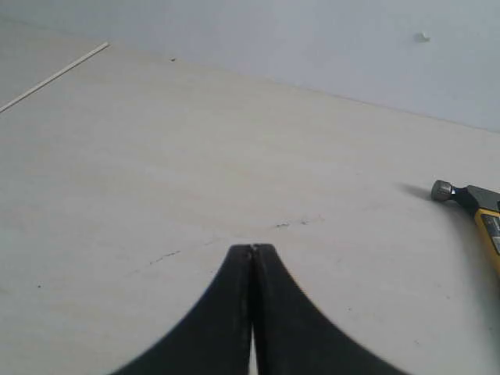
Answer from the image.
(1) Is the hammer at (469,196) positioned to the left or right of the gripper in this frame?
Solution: right
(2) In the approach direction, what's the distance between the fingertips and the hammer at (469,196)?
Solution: 301 mm
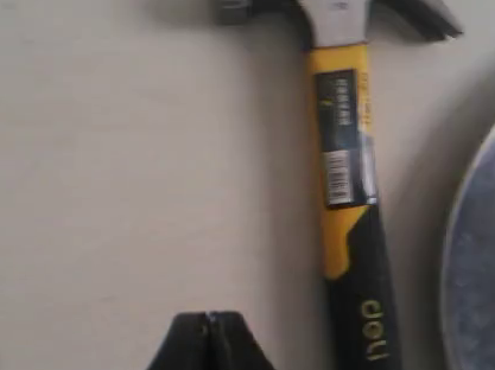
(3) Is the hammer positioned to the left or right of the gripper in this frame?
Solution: right
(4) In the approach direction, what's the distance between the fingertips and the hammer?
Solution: 141 mm
